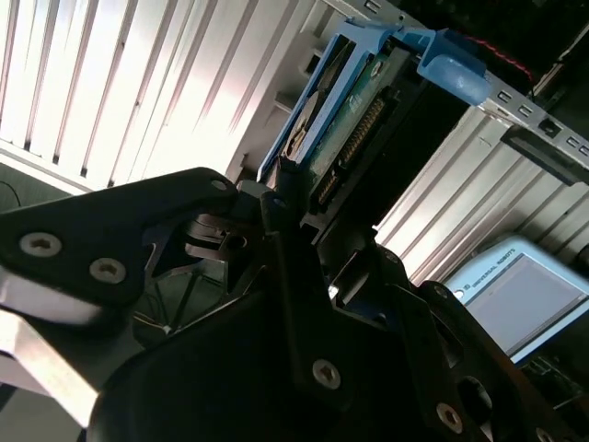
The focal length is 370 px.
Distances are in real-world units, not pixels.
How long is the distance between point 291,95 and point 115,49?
22.0cm

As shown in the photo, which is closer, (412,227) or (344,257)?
(344,257)

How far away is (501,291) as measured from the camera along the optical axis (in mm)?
562

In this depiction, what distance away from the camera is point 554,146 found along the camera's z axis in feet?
1.02

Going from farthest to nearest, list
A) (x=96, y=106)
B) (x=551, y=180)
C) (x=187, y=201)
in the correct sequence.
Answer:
1. (x=551, y=180)
2. (x=96, y=106)
3. (x=187, y=201)

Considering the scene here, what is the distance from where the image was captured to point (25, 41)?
438 millimetres

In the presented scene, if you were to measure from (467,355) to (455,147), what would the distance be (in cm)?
44.4

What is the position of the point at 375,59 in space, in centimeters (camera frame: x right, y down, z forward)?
(3.0, -5.9, 13.4)

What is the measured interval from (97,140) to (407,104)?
0.50 meters

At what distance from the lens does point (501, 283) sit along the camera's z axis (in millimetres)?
553

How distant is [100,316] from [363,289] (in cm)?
7.7

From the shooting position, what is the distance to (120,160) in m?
0.51

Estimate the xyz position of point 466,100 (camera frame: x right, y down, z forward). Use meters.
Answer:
(0.050, -0.034, 0.104)

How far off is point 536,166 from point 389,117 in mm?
489

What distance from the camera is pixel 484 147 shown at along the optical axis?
48.4cm

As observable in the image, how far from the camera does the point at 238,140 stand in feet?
1.61

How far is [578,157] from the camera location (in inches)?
12.07

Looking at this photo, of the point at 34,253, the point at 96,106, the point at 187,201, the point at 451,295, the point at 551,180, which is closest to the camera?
the point at 34,253

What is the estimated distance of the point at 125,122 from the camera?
484mm

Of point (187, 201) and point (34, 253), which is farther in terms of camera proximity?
point (187, 201)

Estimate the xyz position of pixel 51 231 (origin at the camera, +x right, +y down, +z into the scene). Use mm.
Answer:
(-47, 2, 71)

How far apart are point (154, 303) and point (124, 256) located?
172.5 cm
